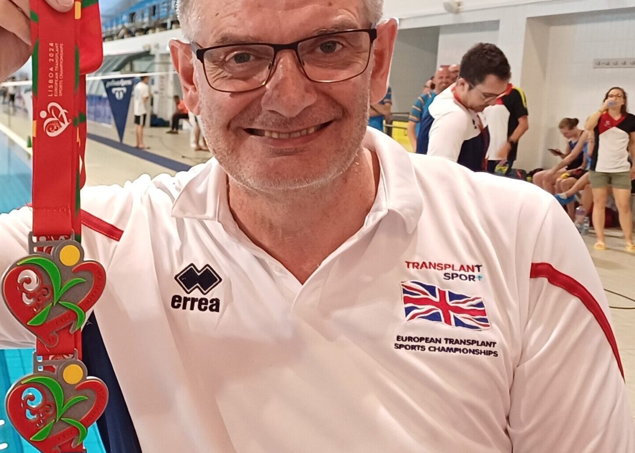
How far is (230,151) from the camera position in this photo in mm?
1172

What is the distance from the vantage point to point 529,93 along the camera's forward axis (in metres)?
10.3

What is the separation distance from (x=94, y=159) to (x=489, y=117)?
8.18 meters

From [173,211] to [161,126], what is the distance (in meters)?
21.4

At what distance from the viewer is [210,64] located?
114 centimetres

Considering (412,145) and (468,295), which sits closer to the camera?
(468,295)

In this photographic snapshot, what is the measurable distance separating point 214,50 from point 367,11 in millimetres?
234

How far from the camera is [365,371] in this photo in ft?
3.76

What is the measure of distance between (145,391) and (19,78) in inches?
1058

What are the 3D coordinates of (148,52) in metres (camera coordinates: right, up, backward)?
(-5.12, 5.26, -23.72)

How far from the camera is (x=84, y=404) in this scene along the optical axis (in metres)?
0.98

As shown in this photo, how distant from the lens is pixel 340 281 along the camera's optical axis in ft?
3.92

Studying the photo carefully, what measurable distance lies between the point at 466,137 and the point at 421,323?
3.18m

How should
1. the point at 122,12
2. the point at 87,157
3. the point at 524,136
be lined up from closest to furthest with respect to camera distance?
the point at 524,136 < the point at 87,157 < the point at 122,12

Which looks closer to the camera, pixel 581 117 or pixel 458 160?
pixel 458 160

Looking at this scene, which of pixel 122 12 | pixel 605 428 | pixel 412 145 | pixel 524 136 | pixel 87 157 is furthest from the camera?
pixel 122 12

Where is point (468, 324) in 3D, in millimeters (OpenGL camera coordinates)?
(214, -140, -1164)

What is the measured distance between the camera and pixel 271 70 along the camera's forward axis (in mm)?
1124

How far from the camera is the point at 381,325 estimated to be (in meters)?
1.17

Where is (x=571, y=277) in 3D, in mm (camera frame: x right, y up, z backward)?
(358, -72, -1167)

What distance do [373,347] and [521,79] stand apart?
31.4 ft

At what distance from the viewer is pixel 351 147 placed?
1.18 meters
